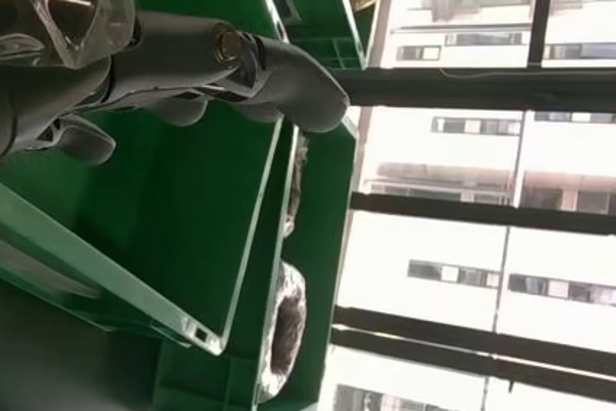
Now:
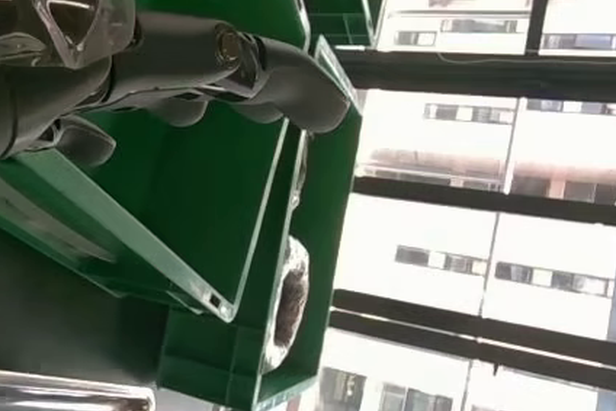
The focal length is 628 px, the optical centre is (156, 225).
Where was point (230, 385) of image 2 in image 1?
out of view
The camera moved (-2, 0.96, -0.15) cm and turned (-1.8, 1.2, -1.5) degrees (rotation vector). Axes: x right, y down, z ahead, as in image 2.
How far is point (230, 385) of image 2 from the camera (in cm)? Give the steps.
Match in image 1: out of view, so can't triangulate
Depth by eye ≈ 54.1 cm
